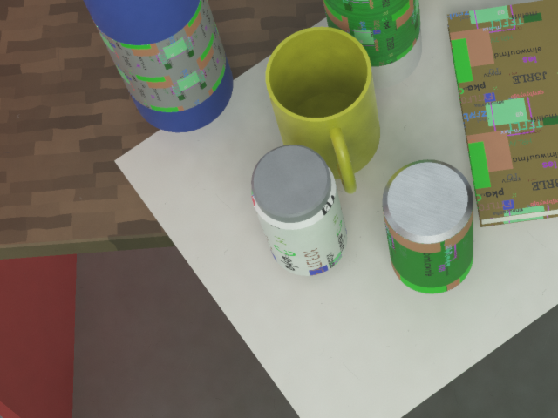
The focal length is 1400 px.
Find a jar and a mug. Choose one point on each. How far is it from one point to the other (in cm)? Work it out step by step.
Jar: pixel (299, 209), depth ≈ 101.9 cm
Mug: pixel (323, 90), depth ≈ 118.7 cm
Offset in the image plane ≈ 10.3 cm
Depth offset = 118.7 - 101.9 = 16.8 cm
Straight-line distance = √(offset in the image plane² + depth offset²) = √(10.3² + 16.8²) = 19.7 cm
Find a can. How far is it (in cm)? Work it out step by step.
Pixel: (429, 225)
Opposite edges: (385, 226), (472, 226)
Size in the image = 472 - 385 = 87 px
Actual size ≈ 6.4 cm
Distance = focal length · actual size / size in the image = 1400 · 6.4 / 87 = 103.0 cm
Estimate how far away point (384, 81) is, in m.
1.180
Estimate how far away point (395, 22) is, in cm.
109.8
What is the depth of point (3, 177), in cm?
120.6
